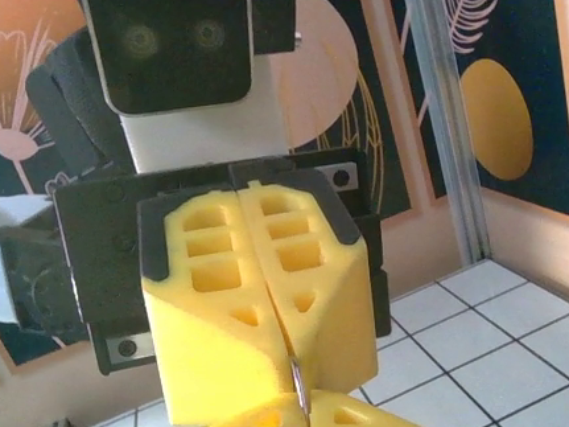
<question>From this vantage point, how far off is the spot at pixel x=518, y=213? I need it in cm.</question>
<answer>76.3</answer>
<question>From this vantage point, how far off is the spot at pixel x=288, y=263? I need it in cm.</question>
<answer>11.9</answer>
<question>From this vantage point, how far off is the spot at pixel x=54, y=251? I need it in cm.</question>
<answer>25.3</answer>
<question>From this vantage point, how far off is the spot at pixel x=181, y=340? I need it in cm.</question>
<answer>10.5</answer>
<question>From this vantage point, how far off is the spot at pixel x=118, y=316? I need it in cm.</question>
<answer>16.6</answer>
